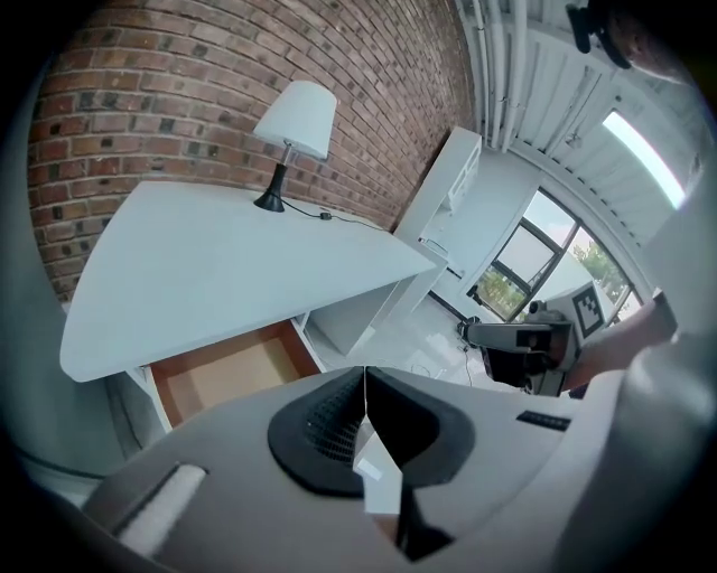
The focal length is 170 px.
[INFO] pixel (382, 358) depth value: 118.7 cm
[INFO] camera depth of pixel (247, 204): 40.8 cm
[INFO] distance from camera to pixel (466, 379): 140.6 cm
